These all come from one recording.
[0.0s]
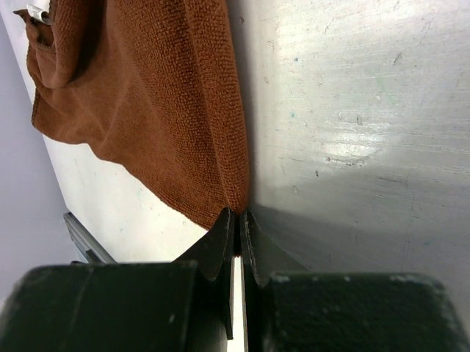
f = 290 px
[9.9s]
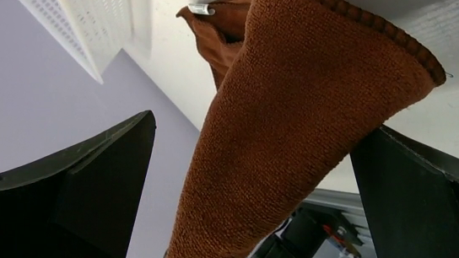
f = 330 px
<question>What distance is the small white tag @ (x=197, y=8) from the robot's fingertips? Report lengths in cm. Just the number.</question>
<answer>20.4</answer>
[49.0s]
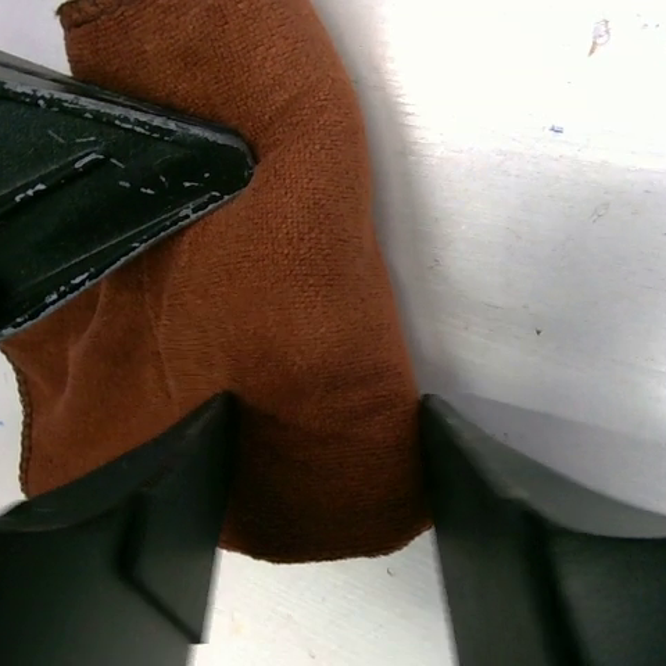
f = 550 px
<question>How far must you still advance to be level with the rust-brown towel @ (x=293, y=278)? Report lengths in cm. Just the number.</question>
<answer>1.5</answer>
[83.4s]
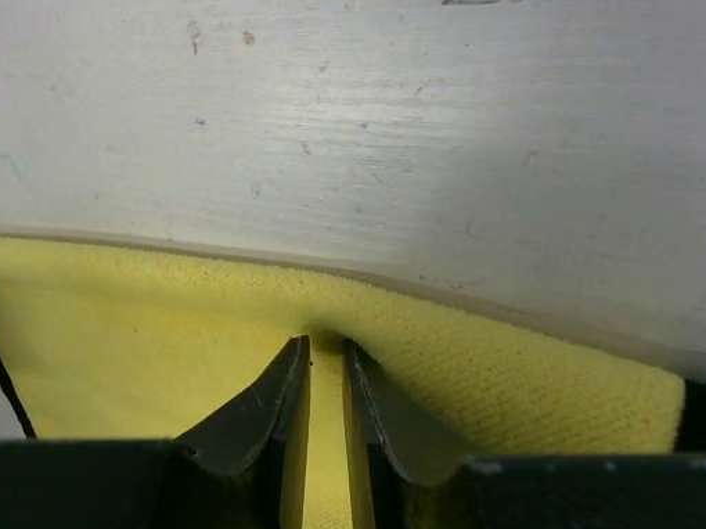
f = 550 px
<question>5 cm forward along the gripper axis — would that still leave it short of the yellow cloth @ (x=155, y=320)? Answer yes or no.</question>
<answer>No.</answer>
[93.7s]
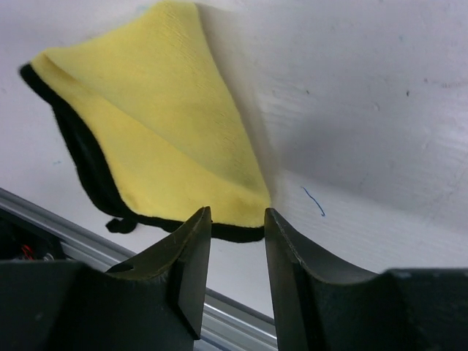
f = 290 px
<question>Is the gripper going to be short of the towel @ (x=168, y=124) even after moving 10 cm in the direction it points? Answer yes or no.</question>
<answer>No.</answer>
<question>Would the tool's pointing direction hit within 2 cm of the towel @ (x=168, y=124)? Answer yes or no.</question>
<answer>No.</answer>
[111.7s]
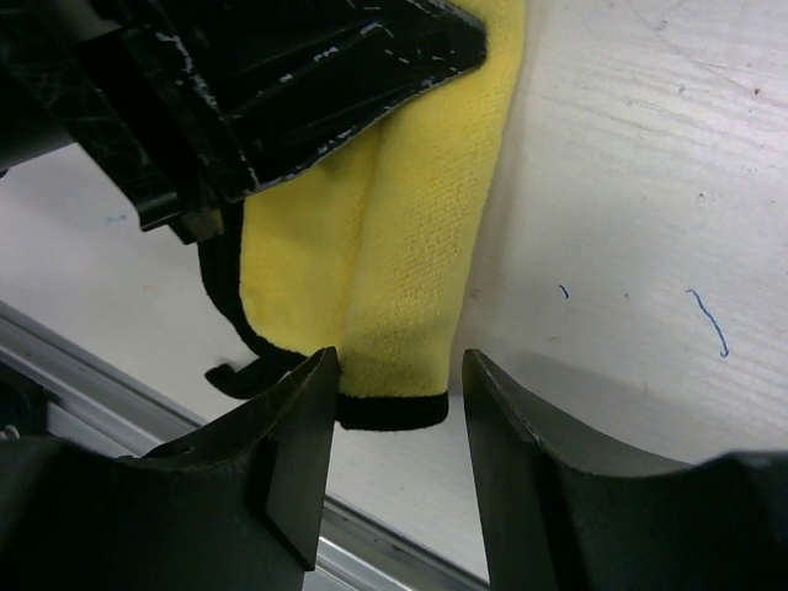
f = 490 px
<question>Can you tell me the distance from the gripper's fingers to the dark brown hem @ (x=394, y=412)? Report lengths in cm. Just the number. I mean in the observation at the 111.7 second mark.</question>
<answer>1.9</answer>
